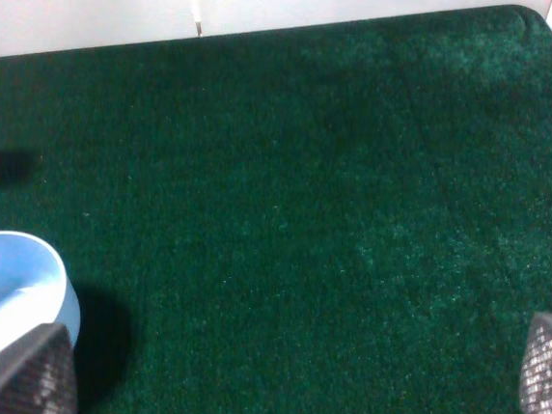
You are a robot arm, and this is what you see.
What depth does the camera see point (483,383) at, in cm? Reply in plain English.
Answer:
Close to 36.7 cm.
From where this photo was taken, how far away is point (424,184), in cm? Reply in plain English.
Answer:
Close to 47.9 cm.
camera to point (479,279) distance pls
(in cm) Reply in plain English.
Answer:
Approximately 41.8 cm.
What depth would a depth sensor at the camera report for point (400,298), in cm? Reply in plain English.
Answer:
The depth is 40.9 cm.
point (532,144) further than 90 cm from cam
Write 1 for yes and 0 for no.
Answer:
0
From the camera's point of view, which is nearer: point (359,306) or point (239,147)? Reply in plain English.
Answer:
Point (359,306), it seems.
